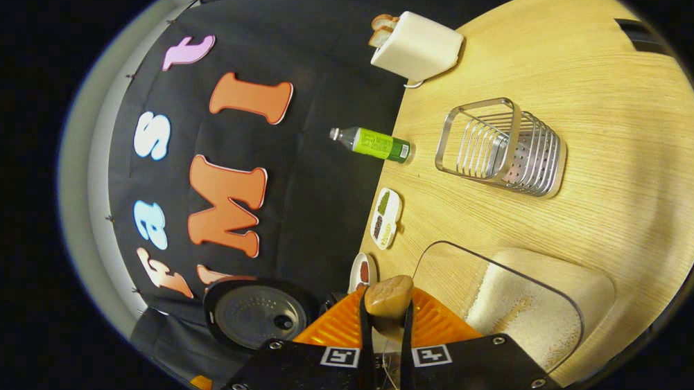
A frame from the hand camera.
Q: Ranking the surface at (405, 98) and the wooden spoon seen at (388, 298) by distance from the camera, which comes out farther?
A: the surface at (405, 98)
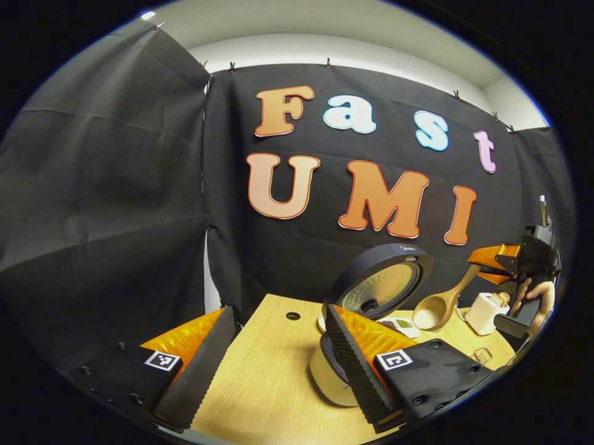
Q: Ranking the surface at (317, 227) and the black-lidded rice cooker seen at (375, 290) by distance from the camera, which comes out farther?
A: the surface at (317, 227)
